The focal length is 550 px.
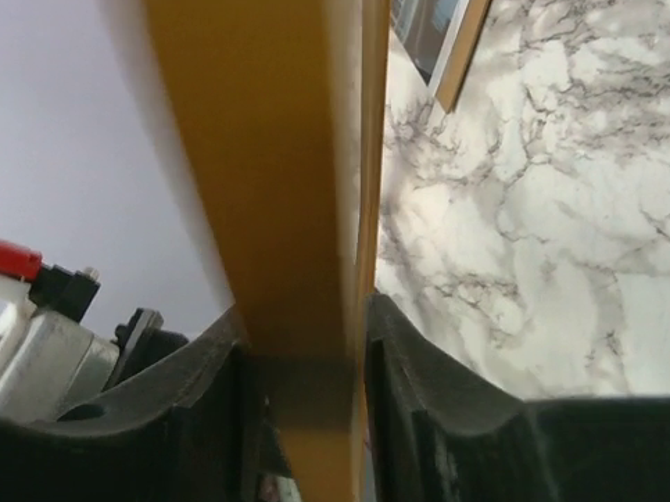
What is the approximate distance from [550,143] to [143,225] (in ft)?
2.326

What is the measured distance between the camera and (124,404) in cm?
7.3

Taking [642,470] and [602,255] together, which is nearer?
[642,470]

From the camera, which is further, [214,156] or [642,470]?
[214,156]

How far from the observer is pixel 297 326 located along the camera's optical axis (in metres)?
0.097

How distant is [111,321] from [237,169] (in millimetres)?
933

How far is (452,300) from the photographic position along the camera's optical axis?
1.501 feet

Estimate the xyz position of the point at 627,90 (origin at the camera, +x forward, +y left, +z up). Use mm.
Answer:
(258, -142, 78)

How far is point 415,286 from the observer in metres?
0.533

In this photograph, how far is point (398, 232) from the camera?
1.829 ft

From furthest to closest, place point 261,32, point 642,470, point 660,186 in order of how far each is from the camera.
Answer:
1. point 660,186
2. point 261,32
3. point 642,470

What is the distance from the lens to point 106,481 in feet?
0.160

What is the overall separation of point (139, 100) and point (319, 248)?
32.15 inches

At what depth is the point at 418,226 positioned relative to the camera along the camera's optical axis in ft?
1.673

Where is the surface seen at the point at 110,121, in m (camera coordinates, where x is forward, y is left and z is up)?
(0.808, 0.337, 0.195)

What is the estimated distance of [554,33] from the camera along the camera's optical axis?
0.302 m

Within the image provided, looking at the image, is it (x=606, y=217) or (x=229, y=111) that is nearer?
(x=229, y=111)

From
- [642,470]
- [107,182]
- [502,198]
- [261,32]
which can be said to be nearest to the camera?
[642,470]

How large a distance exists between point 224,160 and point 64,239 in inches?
34.99

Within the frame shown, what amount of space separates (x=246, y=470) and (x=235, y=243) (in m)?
0.045

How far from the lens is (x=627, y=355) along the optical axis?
0.914 feet

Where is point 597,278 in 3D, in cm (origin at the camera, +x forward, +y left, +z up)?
(29.3, -14.2, -1.5)

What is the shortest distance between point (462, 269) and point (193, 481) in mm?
389
